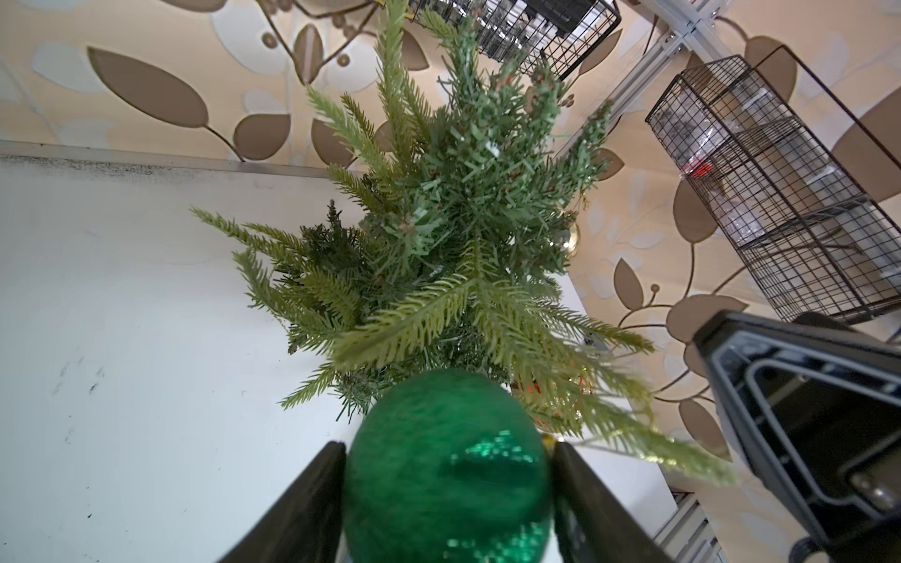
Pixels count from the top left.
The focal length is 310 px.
1. Distance, please: fingertips to the glittery green ball. Give it in meters.
0.024 metres.
